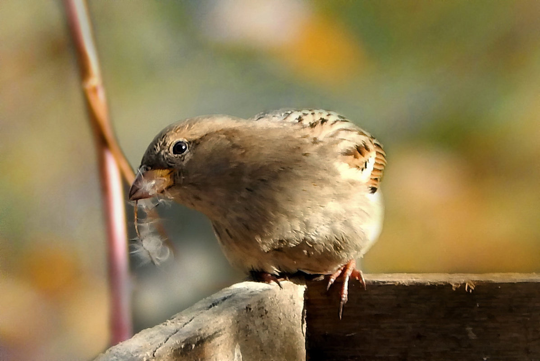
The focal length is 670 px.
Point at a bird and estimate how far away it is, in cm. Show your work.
Pixel: (275, 189)
Edges: (146, 152), (381, 219)
Span in the image = sqrt((381 - 146)**2 + (219 - 152)**2) = 244 px
Real span ~ 7.8 cm
Depth = focal length * real span / span in the image = 670 * 7.8 / 244 = 21.4 cm
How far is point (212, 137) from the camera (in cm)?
21.1
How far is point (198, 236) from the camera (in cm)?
30.5
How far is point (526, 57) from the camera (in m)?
0.30
